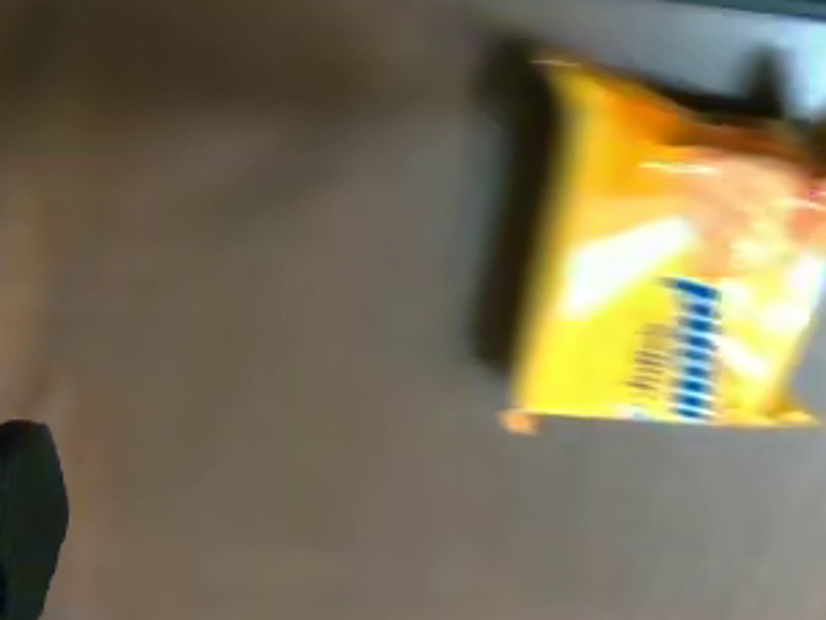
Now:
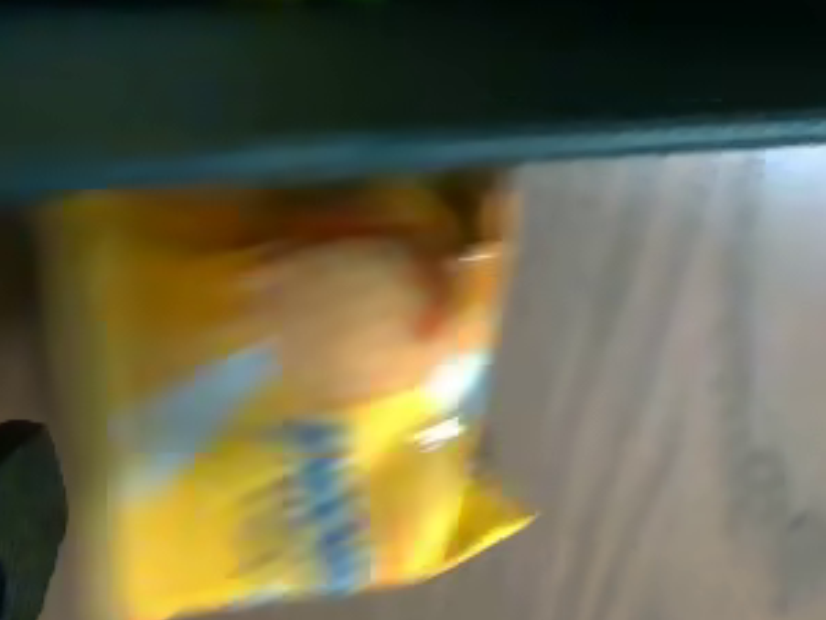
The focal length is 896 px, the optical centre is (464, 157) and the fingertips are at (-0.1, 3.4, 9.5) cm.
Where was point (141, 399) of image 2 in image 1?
[593, 239]
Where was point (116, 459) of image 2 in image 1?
[565, 281]
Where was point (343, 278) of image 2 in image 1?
[747, 180]
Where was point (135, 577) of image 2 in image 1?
[551, 374]
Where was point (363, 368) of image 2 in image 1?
[748, 251]
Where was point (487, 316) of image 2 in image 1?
out of view
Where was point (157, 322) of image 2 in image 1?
[618, 184]
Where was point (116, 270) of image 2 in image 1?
[601, 141]
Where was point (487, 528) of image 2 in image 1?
[789, 409]
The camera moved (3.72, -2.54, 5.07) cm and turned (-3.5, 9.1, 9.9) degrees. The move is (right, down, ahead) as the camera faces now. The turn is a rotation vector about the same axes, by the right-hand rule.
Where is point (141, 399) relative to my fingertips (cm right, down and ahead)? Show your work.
Same point in image 1: (593, 239)
Lens distortion: small
Corrected for the turn = (593, 239) rotated by (3.5, -9.1, -9.9) degrees = (458, 173)
Disparity in x = 458 - 141 = 317 px
Pixels from centre = 458 - 464 = -6 px
Depth = (focal length * move right - pixels from centre * move ahead) / disparity = (896 * 3.72 - (-6) * 5.07) / 317 = (3333.12 - (-30.42)) / 317 = 3363.54 / 317 = 10.6 cm
Right of the camera = (x - centre x) * depth / focal length = (141 - 464) * 10.6 / 896 = -3.8 cm
Down from the camera = (y - centre y) * depth / focal length = (399 - 157) * 10.6 / 896 = 2.9 cm
From the fingertips = (right, down, depth) - fingertips = (-3.8, 2.9, 10.6) - (-0.1, 3.4, 9.5) = (-3.7, -0.5, 1.1) cm
Between the fingers? maybe
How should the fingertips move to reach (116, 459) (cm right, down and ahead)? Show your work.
Same point in image 1: (565, 281)
Lens distortion: small
Corrected for the turn = (565, 281) rotated by (3.5, -9.1, -9.9) degrees = (438, 218)
Disparity in x = 438 - 116 = 322 px
Pixels from centre = 438 - 464 = -26 px
Depth = (focal length * move right - pixels from centre * move ahead) / disparity = (896 * 3.72 - (-26) * 5.07) / 322 = (3333.12 - (-131.82)) / 322 = 3464.94 / 322 = 10.8 cm
Right of the camera = (x - centre x) * depth / focal length = (116 - 464) * 10.8 / 896 = -4.2 cm
Down from the camera = (y - centre y) * depth / focal length = (459 - 157) * 10.8 / 896 = 3.6 cm
From the fingertips = (right, down, depth) - fingertips = (-4.2, 3.6, 10.8) - (-0.1, 3.4, 9.5) = (-4.1, 0.2, 1.3) cm
Between the fingers? maybe
